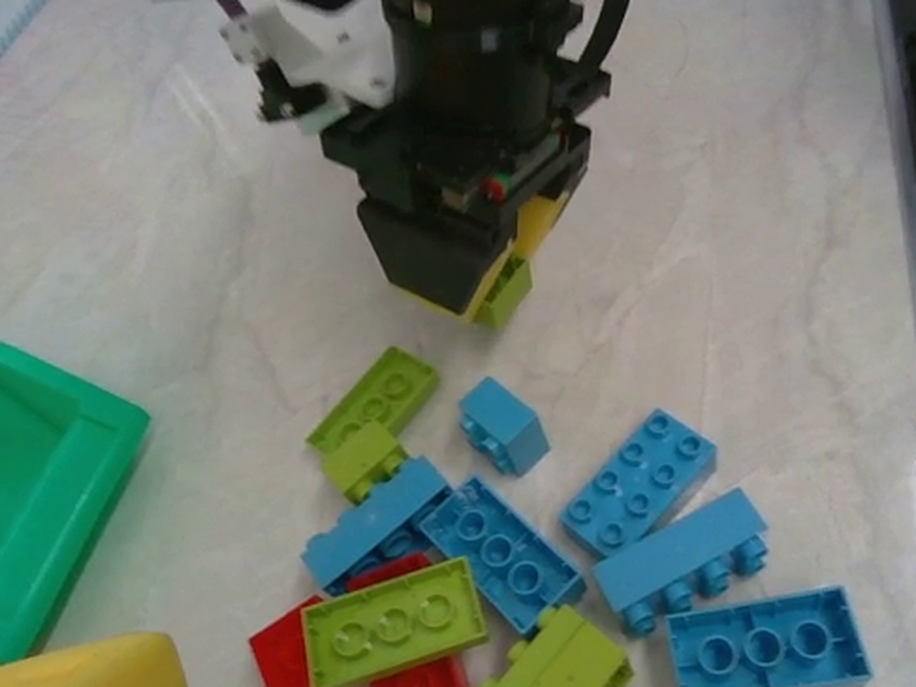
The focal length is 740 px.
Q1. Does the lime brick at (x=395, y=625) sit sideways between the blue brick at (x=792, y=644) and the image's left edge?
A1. yes

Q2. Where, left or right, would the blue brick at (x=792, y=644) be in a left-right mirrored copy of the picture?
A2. left

